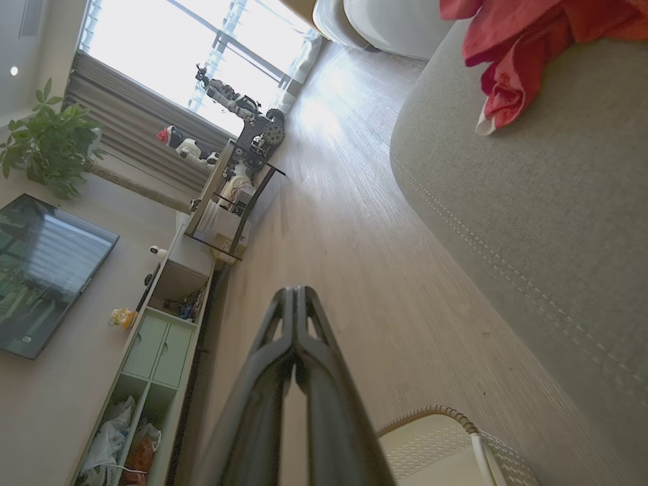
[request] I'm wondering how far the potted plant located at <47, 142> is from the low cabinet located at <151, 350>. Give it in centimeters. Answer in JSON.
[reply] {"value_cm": 228.7}
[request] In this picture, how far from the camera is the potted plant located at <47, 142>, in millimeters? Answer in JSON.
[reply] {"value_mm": 2652}
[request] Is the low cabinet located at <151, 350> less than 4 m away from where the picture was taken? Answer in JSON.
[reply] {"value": true}
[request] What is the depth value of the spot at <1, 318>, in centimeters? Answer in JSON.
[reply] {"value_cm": 161.0}
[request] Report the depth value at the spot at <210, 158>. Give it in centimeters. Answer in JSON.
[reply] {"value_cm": 317.9}
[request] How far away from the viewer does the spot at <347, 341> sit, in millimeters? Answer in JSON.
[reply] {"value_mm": 914}
